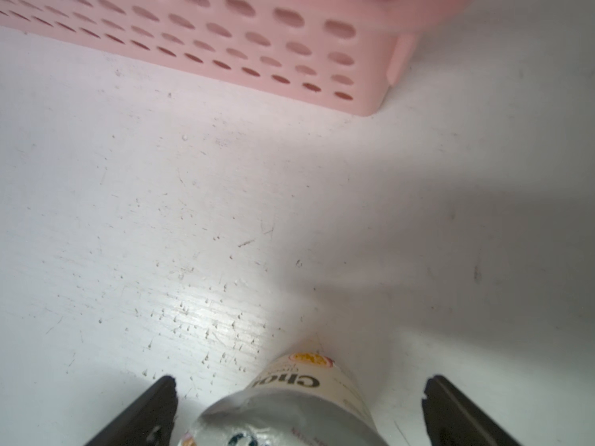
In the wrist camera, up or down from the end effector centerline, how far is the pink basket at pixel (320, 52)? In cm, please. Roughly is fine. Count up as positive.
10
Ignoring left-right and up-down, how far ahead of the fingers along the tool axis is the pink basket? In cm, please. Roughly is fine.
4
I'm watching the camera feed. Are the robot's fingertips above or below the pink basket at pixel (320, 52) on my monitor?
below
